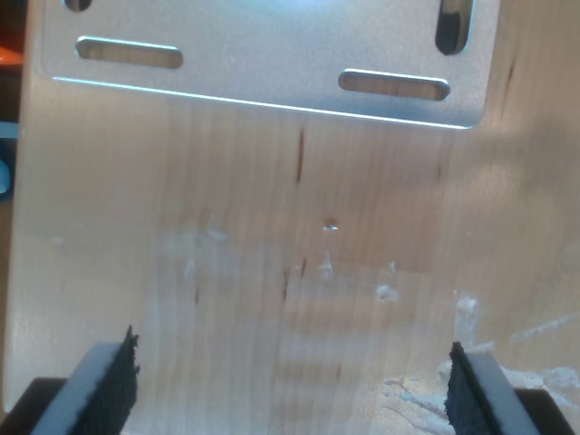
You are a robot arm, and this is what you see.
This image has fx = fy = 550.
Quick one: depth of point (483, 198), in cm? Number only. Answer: 16.6
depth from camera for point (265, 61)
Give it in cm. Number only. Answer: 15.8
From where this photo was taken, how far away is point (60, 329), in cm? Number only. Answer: 17.7
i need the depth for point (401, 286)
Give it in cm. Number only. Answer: 16.9
